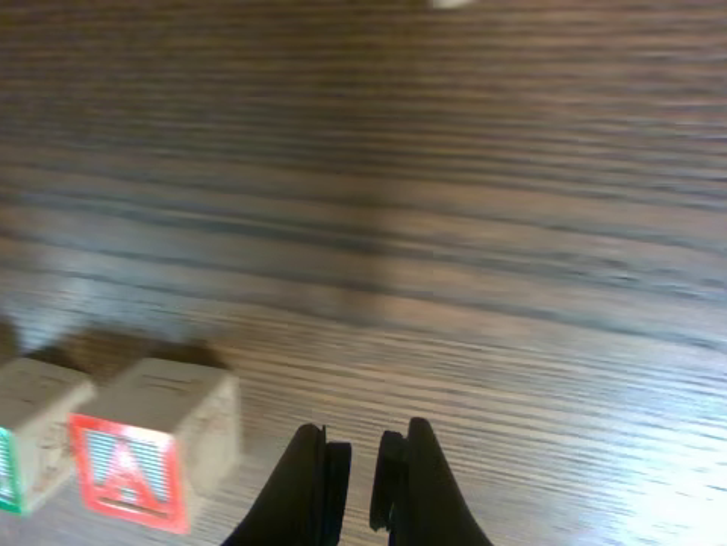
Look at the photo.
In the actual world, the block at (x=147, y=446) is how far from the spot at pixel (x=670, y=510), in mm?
124mm.
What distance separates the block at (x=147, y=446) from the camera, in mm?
111mm.
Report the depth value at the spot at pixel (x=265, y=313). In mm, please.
130mm.
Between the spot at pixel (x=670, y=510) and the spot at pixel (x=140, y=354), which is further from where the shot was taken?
The spot at pixel (x=140, y=354).
